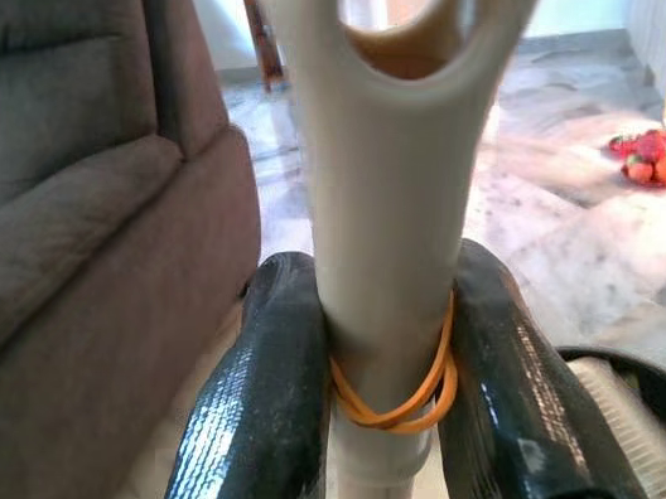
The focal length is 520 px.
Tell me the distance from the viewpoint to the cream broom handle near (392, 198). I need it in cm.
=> 6.1 cm
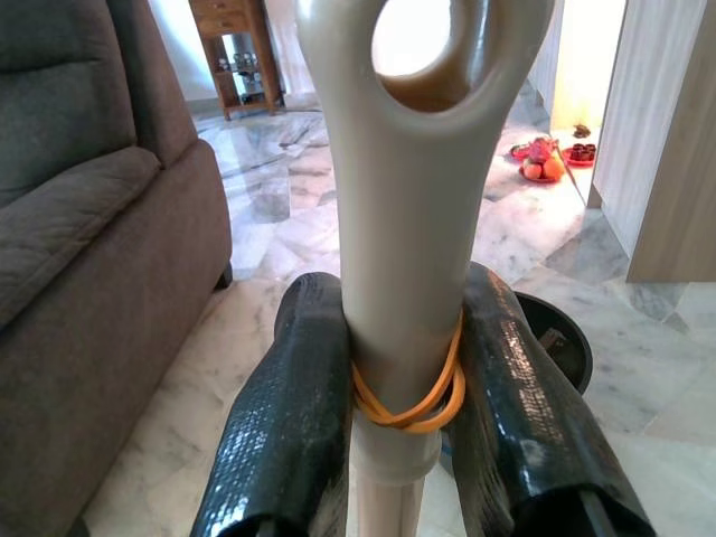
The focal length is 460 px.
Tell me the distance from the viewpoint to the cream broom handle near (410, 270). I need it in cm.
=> 6.5 cm
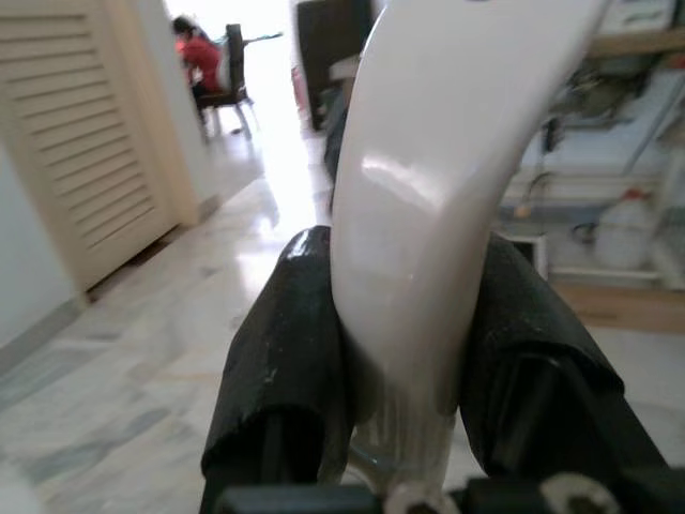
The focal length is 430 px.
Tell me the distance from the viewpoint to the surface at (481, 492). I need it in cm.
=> 6.7 cm
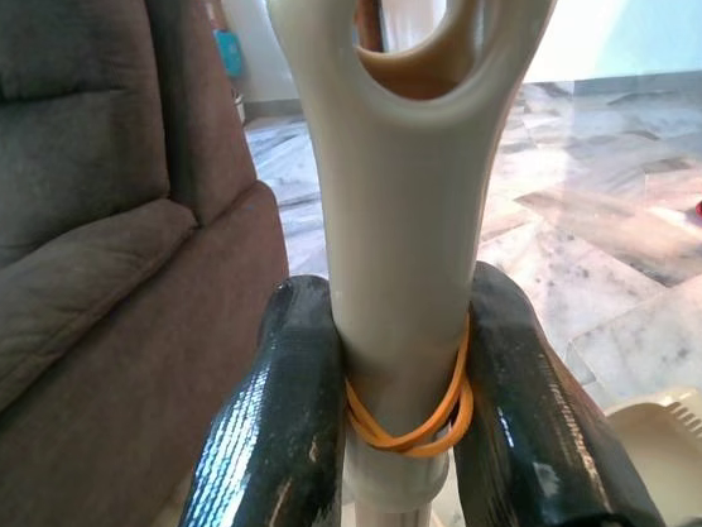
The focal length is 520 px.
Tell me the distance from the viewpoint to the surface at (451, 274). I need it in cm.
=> 6.6 cm
